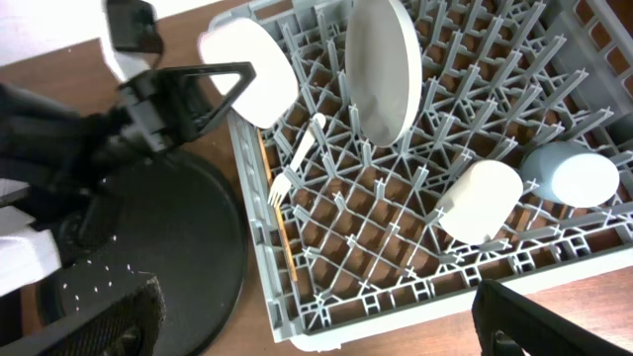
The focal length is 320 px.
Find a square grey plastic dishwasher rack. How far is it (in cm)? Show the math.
Location: (390, 276)
Edges: (242, 184), (622, 114)
Apparent span = sqrt((622 - 242)^2 + (184 - 114)^2) = 386 px
Real span: about 48.6 cm
Depth = focal length * real span / apparent span = 320 * 48.6 / 386 = 40.3 cm
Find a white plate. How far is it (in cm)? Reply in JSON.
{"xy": [383, 57], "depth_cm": 38.4}
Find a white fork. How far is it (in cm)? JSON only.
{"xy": [280, 187], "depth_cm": 46.2}
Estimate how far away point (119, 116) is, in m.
0.284
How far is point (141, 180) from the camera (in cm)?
54.6
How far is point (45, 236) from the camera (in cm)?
26.8
